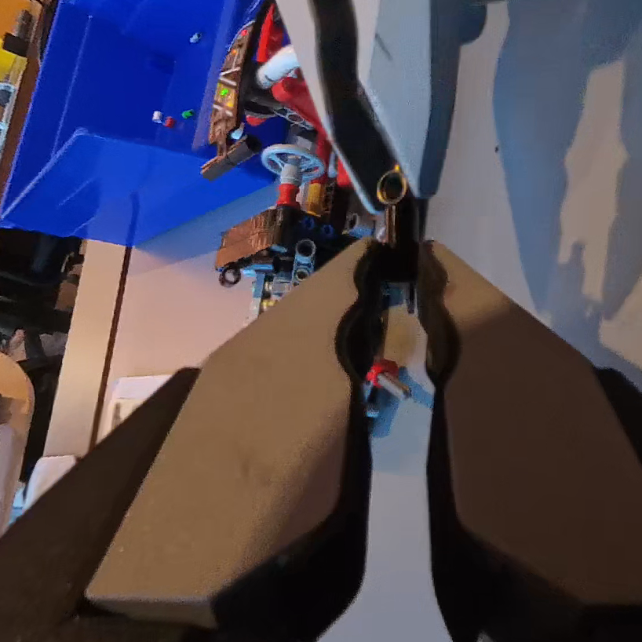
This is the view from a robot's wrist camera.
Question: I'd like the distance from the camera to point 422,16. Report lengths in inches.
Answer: 4.7 inches

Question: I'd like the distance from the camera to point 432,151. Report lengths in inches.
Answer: 5.1 inches

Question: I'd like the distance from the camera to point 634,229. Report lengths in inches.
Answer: 6.4 inches

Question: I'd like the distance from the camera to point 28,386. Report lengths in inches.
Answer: 20.4 inches

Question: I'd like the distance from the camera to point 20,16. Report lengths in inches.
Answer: 85.3 inches

